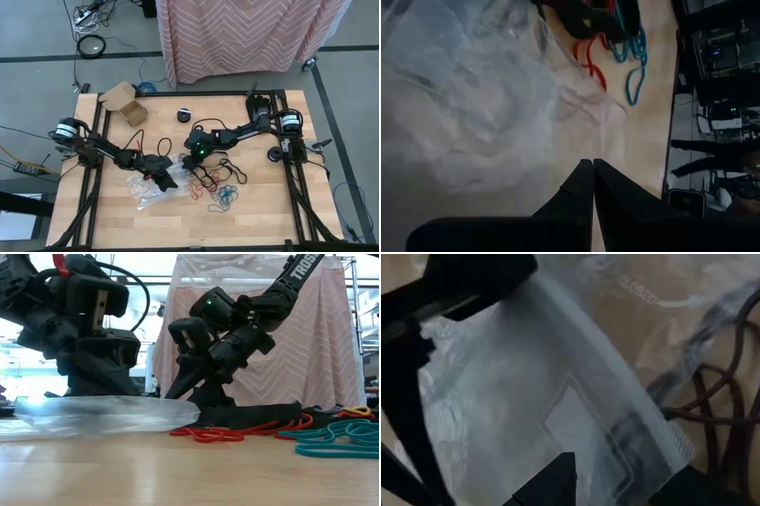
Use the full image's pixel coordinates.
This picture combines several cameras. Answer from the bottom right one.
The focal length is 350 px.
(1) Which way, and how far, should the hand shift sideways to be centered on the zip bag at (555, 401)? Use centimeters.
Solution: 2.2cm to the left
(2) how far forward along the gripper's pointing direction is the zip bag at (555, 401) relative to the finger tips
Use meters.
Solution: roughly 0.054m
